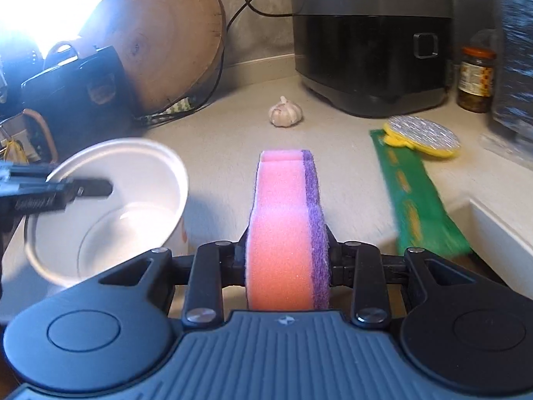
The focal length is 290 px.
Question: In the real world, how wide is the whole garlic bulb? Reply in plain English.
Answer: The physical width of the whole garlic bulb comes out to 46 millimeters.

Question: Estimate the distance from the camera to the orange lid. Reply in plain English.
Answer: The z-distance from the camera to the orange lid is 401 millimeters.

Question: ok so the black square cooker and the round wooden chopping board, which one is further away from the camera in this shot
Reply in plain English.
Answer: Between the black square cooker and the round wooden chopping board, the more distant from the lens is the round wooden chopping board.

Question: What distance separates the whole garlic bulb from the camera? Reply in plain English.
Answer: The z-distance from the camera to the whole garlic bulb is 448 millimeters.

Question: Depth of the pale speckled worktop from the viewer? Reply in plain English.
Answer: The distance between the lens and the pale speckled worktop is 477 millimeters.

